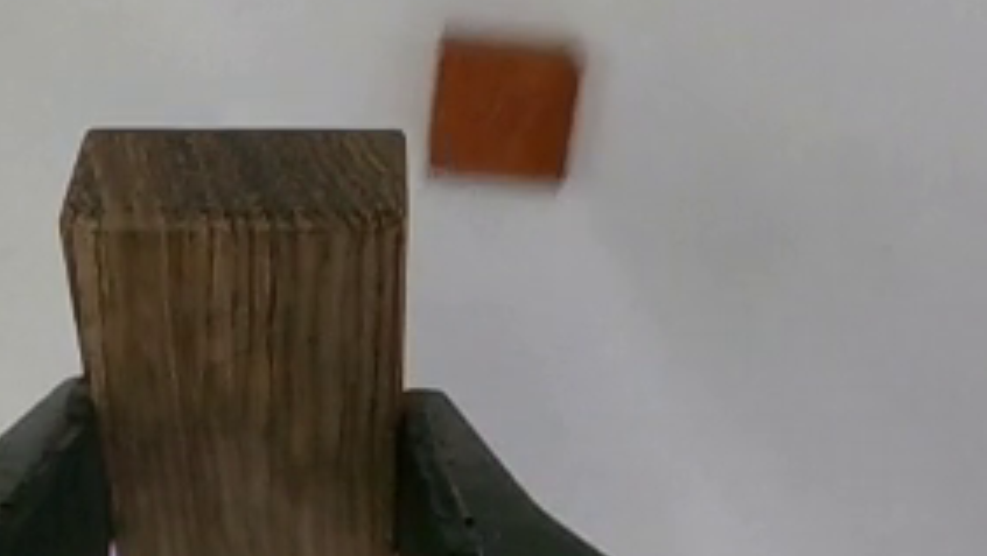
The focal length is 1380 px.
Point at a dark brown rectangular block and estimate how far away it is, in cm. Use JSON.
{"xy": [239, 375], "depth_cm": 12.9}
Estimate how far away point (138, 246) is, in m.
0.121
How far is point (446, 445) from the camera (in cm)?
12.0
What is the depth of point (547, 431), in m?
0.335
